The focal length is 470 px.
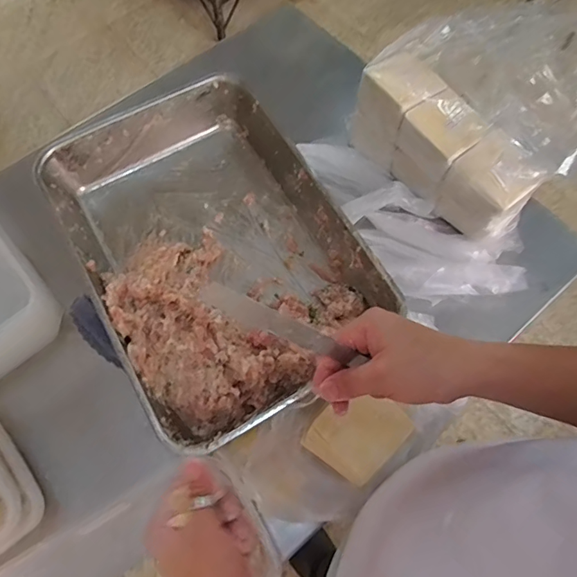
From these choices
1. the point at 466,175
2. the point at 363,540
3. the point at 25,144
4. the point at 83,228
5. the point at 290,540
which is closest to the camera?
the point at 363,540

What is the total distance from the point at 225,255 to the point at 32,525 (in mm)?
407

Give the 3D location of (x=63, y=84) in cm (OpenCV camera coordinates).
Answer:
(-101.2, -91.9, 212.0)

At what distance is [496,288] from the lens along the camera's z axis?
66.6cm

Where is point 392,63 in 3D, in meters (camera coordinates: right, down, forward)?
(0.145, -0.315, 0.658)

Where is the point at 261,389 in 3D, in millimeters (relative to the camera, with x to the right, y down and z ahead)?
(-34, 127, 593)

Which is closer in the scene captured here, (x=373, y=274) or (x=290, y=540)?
(x=290, y=540)

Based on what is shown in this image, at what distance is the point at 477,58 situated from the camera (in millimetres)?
657

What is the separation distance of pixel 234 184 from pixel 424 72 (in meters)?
0.322

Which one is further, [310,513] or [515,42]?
[515,42]

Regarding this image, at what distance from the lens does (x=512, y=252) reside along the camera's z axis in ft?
2.321

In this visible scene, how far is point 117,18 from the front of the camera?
2220 mm

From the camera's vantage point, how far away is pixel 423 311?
65.8 centimetres

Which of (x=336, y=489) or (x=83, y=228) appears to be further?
(x=83, y=228)

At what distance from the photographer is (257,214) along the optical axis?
28.80 inches

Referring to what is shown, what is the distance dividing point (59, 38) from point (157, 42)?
18.78 inches

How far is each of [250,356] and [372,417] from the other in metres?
0.165

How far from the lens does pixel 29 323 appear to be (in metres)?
0.573

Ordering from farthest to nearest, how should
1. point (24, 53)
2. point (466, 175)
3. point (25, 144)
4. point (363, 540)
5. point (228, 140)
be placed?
point (24, 53) → point (25, 144) → point (228, 140) → point (466, 175) → point (363, 540)

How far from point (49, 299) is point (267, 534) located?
39.5 cm

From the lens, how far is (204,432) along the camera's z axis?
23.51 inches

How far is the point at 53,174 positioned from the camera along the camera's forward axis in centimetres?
67.6

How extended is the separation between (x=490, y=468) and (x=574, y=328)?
154.2cm
